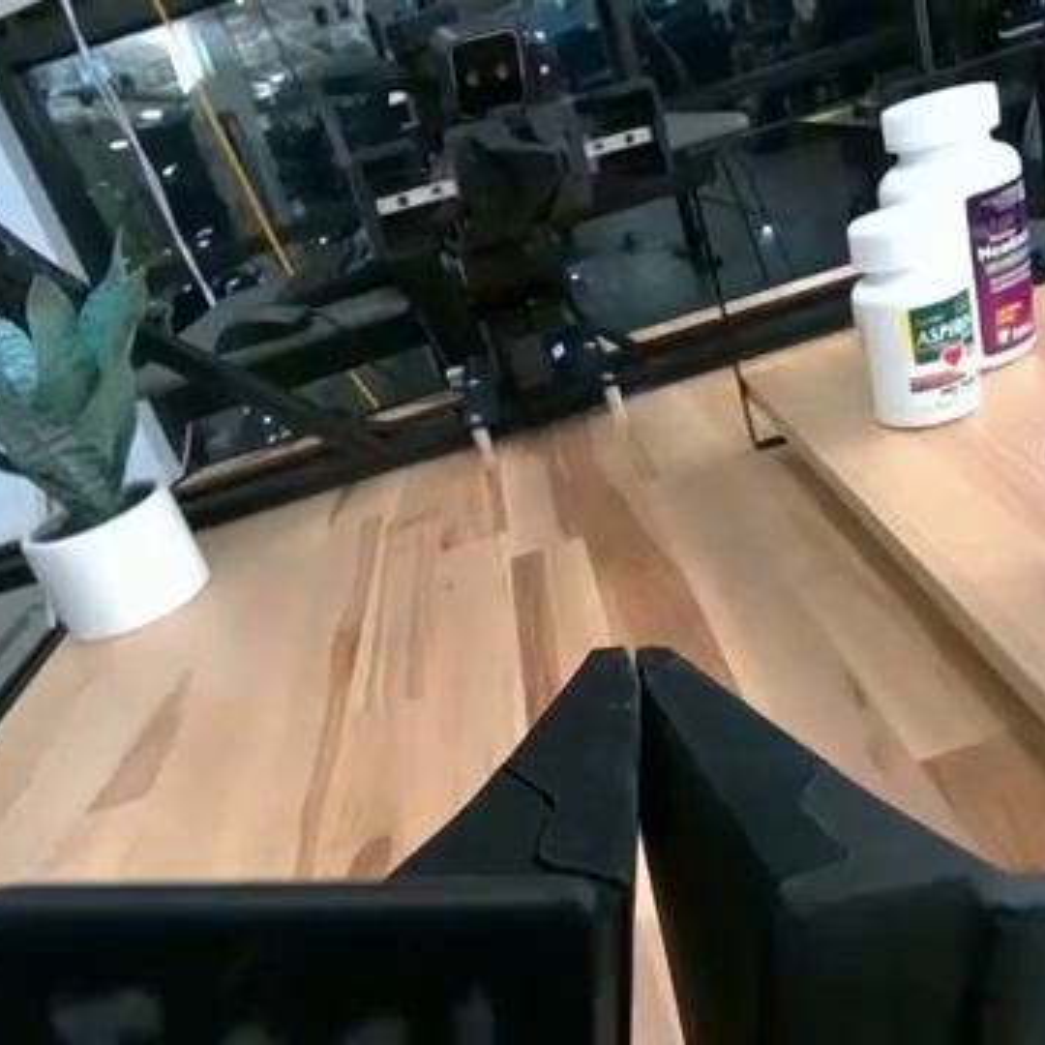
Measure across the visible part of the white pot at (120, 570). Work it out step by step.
Real size ≈ 6.9 cm
Opposite edges: (101, 525), (141, 625)
Size in the image = √((141 − 101)² + (625 − 525)²) = 108 px
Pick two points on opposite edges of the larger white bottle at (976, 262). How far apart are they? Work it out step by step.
Real size ≈ 13.3 cm
Opposite edges: (921, 96), (1009, 360)
Size in the image = √((1009 − 921)² + (360 − 96)²) = 278 px
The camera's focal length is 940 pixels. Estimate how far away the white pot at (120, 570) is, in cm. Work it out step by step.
Depth = focal length × real size / size in the image = 940 × 6.9 / 108 = 60.1 cm
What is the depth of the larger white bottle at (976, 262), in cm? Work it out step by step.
Depth = focal length × real size / size in the image = 940 × 13.3 / 278 = 45.0 cm
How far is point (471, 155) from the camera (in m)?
0.523
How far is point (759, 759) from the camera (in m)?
0.075
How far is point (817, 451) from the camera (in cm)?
44.7
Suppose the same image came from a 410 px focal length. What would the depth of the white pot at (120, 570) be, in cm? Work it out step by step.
Depth = focal length × real size / size in the image = 410 × 6.9 / 108 = 26.2 cm
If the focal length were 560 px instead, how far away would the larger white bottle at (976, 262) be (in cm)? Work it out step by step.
Depth = focal length × real size / size in the image = 560 × 13.3 / 278 = 26.8 cm
